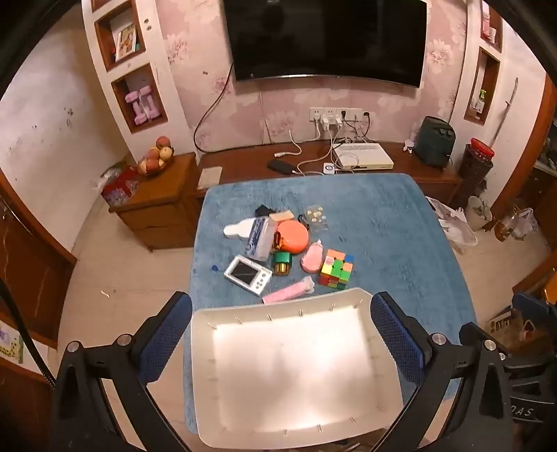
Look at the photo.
what is distance of the point at [411, 266] to the camera
Answer: ~42.3 centimeters
Kindly provide the distance between the point at [388, 376] and the point at [122, 129].
Answer: ~158.4 centimeters
Is the point at [388, 376] nearer to the point the photo was taken from than the point at [331, 70]? Answer yes or no.
Answer: Yes
